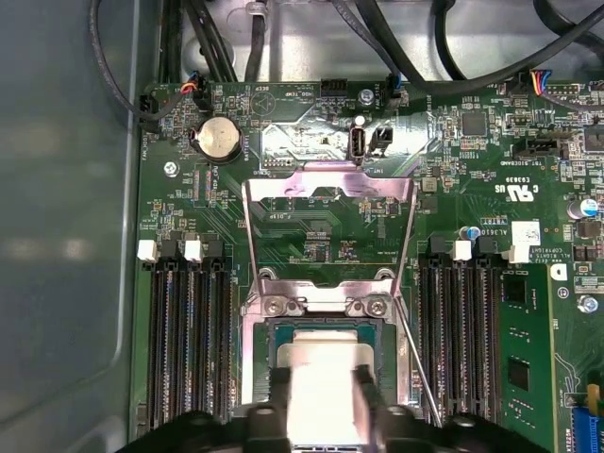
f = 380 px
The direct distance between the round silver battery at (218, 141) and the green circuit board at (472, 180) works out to 12 cm.
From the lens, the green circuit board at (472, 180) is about 18 cm away.
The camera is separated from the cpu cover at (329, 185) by 17 cm.
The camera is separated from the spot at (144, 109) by 18 cm.
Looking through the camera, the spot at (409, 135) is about 18 cm away.
